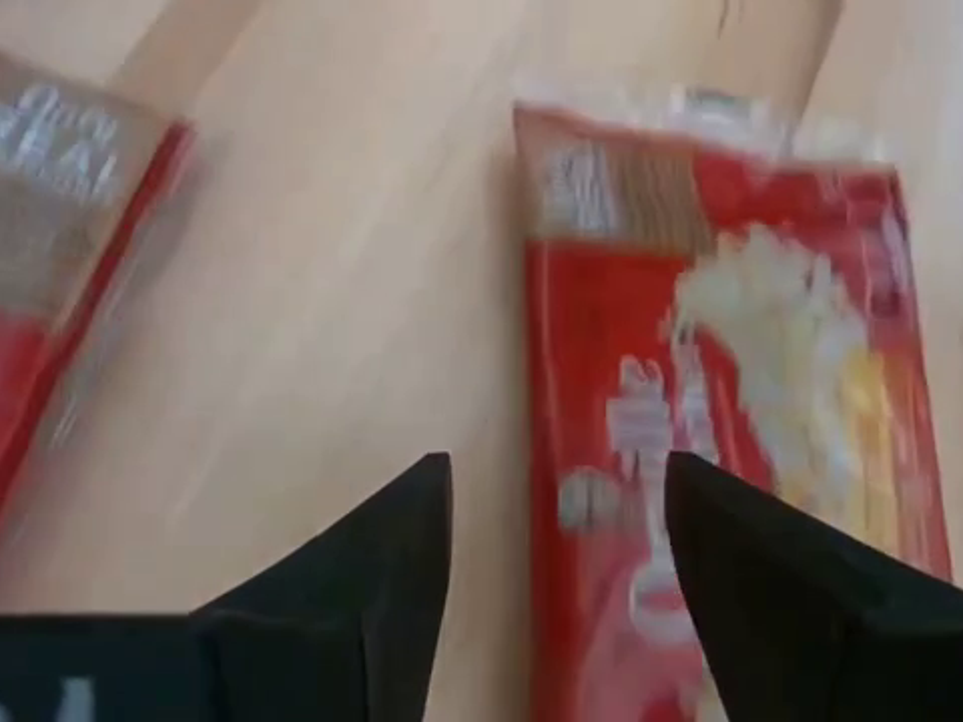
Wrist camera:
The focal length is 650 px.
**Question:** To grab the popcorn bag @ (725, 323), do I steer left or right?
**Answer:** Right

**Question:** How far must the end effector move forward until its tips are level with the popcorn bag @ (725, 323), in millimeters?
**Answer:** Approximately 33 millimeters

